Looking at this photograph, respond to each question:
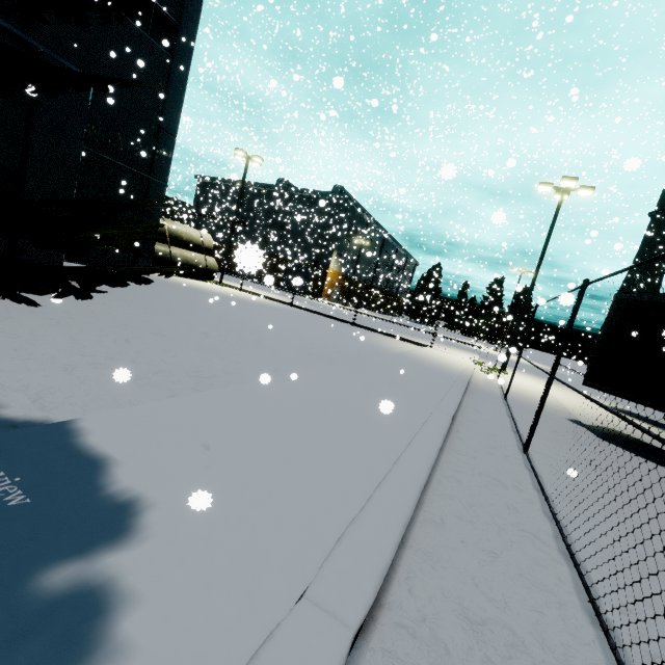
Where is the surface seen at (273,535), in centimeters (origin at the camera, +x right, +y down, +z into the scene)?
(-40, 137, 224)

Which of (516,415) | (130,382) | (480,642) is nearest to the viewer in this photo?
(480,642)

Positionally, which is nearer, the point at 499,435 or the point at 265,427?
the point at 265,427

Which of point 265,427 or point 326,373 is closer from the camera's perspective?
point 265,427

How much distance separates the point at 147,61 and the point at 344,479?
69.0 feet

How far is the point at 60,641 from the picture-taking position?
4.50 feet

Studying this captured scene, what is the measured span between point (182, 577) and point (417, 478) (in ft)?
7.86

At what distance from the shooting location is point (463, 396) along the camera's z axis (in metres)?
9.20

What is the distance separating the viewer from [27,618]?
1430 mm

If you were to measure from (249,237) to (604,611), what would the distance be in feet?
194

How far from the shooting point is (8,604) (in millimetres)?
1459

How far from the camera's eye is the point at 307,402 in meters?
4.95

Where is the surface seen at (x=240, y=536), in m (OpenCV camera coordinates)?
(-0.60, 1.33, 2.16)

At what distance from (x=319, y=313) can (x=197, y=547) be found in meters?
22.5

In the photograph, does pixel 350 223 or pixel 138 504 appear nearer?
pixel 138 504

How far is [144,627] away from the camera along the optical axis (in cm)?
151

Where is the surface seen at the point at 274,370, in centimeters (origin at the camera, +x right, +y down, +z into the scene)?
(-117, 77, 672)

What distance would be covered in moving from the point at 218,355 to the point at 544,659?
609cm

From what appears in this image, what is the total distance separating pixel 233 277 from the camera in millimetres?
50594

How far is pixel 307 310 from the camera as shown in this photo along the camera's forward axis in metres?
24.8

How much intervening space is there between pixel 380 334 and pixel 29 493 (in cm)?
1969

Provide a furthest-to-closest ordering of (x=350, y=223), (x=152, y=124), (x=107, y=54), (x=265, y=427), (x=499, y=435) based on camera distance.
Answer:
1. (x=350, y=223)
2. (x=152, y=124)
3. (x=107, y=54)
4. (x=499, y=435)
5. (x=265, y=427)

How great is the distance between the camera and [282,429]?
12.6 feet
